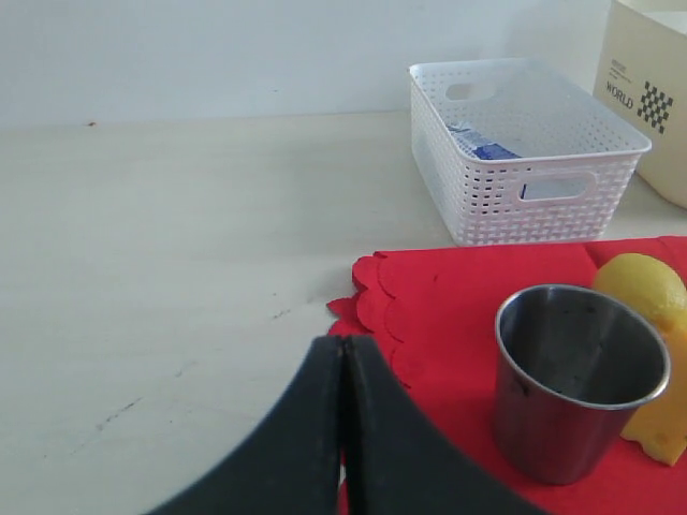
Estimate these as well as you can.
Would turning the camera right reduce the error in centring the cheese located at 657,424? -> yes
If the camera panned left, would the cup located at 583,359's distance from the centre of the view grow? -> yes
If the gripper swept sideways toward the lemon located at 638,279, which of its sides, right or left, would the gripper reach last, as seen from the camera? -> right
